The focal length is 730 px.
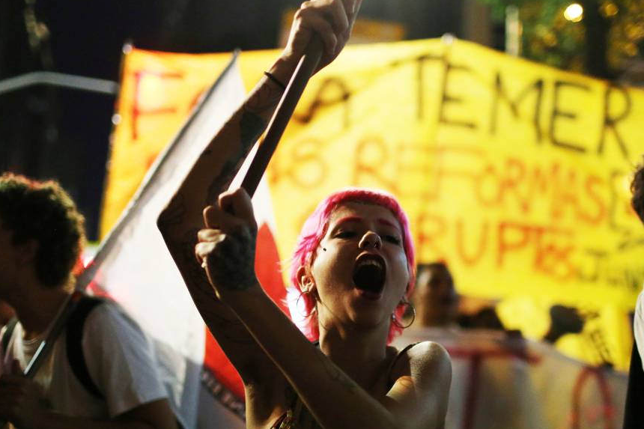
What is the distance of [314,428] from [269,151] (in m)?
0.64

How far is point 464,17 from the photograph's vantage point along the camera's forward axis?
14095 mm

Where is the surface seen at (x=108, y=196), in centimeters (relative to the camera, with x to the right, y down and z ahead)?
(-111, -9, 381)

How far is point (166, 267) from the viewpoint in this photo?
2.87 m

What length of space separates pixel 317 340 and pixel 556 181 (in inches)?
105

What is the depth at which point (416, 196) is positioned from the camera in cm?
414

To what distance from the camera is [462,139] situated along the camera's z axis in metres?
4.28

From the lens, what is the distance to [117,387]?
2337mm

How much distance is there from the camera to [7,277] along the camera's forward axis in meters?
2.74

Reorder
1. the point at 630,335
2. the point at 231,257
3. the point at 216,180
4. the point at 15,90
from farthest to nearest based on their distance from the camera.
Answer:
the point at 15,90, the point at 630,335, the point at 216,180, the point at 231,257

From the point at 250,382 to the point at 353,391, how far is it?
0.48m

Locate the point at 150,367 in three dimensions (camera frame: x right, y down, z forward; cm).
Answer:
(-57, 51, 244)

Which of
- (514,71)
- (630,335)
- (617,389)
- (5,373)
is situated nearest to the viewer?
(5,373)

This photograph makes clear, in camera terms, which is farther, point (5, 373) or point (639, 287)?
point (639, 287)

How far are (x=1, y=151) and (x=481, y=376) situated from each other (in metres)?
10.4

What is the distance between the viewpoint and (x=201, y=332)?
2.87 meters

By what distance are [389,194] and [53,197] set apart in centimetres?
156

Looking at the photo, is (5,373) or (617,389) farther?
(617,389)

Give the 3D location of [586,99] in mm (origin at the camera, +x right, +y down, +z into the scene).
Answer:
(1626, -704, 4520)

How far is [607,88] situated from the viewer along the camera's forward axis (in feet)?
14.9

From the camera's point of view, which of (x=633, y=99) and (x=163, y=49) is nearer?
(x=633, y=99)

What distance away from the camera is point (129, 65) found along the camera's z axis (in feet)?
13.9

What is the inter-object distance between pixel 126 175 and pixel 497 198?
6.78 feet
